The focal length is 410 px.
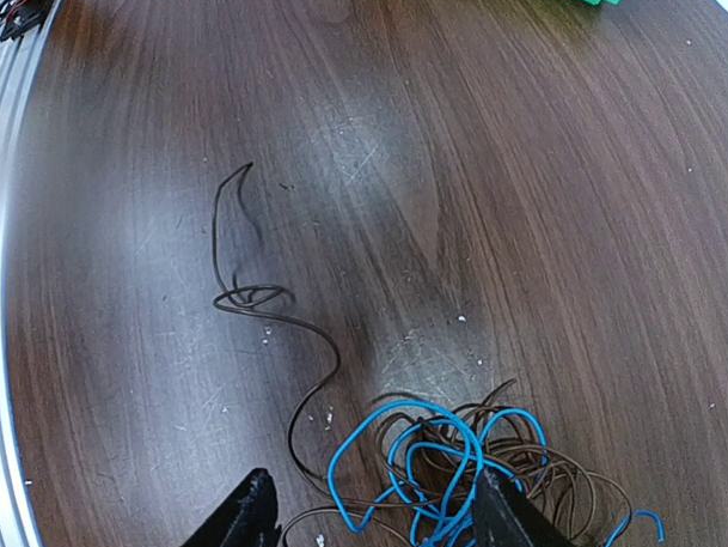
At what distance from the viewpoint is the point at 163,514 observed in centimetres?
16.2

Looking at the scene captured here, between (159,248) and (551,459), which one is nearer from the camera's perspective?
(551,459)

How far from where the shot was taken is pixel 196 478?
16.7 cm

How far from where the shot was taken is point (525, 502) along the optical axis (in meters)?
0.072

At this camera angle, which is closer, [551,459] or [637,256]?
[551,459]

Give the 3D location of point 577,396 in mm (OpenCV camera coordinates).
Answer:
(103, 59, 171)

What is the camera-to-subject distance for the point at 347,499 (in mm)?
162

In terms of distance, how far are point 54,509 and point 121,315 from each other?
13.0 centimetres

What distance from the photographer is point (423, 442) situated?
0.168 meters

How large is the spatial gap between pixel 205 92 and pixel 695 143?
0.333 m

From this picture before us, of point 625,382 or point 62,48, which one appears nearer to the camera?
point 625,382

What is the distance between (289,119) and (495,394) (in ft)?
0.593

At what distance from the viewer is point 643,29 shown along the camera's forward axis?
0.778 ft

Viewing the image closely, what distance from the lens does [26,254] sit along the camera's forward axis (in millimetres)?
204

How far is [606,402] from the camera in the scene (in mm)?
169

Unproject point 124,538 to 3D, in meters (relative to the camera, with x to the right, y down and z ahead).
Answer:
(-0.128, 0.140, 0.158)

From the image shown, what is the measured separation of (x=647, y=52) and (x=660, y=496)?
30.8 centimetres

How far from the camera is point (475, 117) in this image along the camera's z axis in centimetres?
21.3

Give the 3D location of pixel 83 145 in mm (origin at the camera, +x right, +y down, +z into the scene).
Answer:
(-193, -88, 223)

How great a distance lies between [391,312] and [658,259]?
0.155 meters

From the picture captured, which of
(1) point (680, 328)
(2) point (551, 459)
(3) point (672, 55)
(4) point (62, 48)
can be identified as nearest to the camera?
(2) point (551, 459)

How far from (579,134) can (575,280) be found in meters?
0.092

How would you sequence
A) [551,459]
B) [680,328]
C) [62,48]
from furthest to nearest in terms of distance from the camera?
[62,48]
[680,328]
[551,459]
